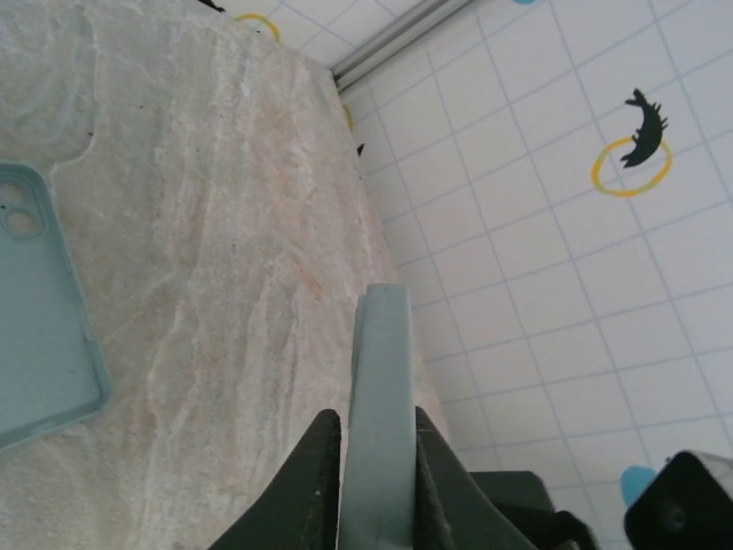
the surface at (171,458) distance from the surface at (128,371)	6 centimeters.
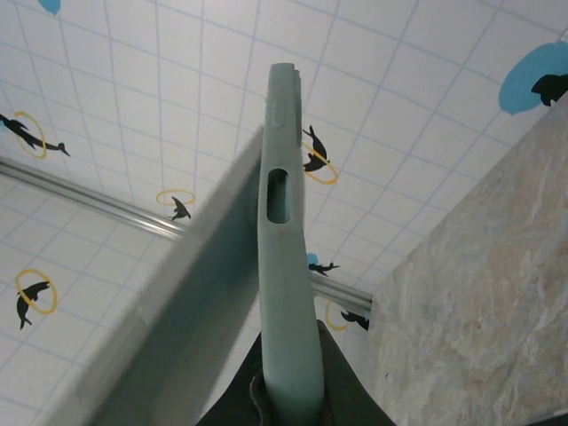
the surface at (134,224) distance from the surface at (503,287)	74 centimeters.
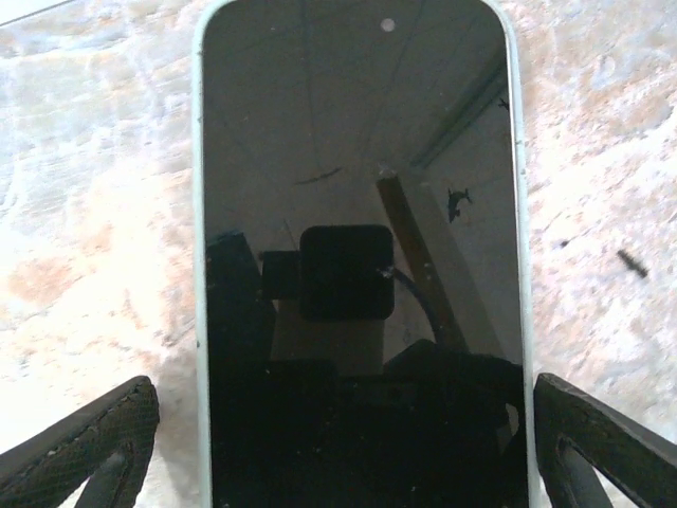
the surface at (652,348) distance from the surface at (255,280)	10 centimeters.
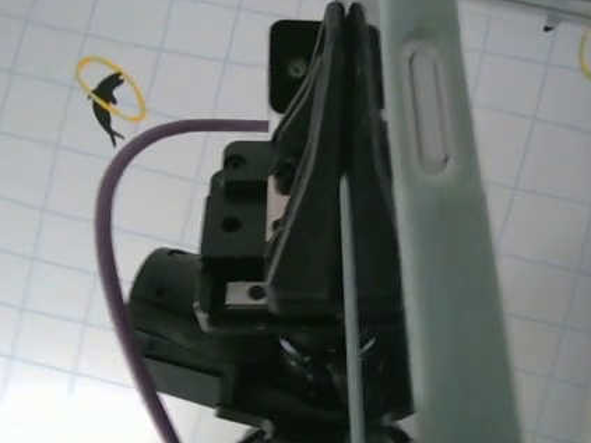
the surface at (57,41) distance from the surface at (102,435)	52 centimeters.
